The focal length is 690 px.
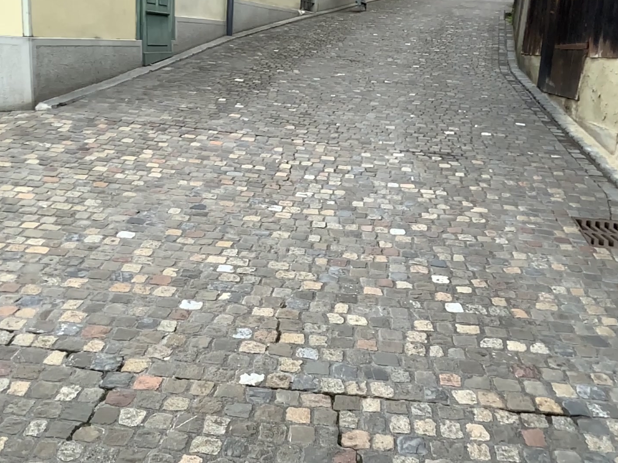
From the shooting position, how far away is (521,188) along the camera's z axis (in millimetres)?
4968

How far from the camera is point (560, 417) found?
2466 millimetres

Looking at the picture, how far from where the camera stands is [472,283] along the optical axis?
11.4 ft

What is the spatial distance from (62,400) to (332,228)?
2062 millimetres

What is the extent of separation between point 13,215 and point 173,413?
6.93ft

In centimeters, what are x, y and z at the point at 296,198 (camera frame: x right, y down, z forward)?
(-8, -21, 447)

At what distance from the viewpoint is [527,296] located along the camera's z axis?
3.38 metres

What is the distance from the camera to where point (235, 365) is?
2.65m

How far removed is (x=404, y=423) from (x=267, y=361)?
0.60 meters

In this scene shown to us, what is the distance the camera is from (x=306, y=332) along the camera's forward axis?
2.93 m

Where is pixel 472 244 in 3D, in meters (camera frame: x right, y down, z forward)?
(0.93, 0.07, 3.96)

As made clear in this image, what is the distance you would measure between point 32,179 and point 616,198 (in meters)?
4.02

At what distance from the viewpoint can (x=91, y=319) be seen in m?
2.90

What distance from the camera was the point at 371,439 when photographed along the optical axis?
2287mm

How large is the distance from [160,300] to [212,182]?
169 centimetres

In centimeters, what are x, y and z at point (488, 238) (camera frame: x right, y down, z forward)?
(105, 4, 407)

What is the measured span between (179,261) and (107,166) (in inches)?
64.6

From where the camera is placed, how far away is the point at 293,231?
3.98 meters
